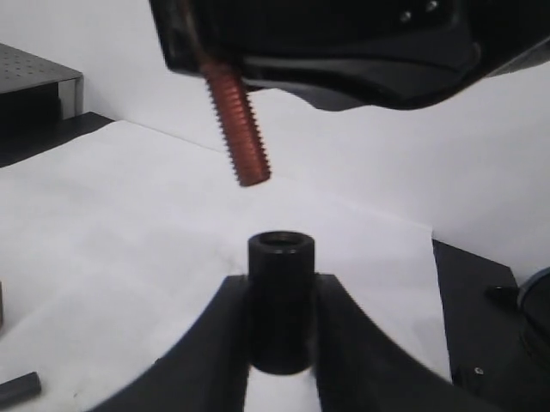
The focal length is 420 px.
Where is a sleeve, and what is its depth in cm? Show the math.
Pixel: (281, 302)
Opposite edges: (281, 231), (281, 374)
Apparent size = 374 - 231 = 143 px
Actual size ≈ 3.7 cm
Distance from the camera = focal length * actual size / apparent size = 420 * 3.7 / 143 = 10.9 cm
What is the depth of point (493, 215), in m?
0.593
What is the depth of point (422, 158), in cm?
58.9
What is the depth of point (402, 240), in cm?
60.6
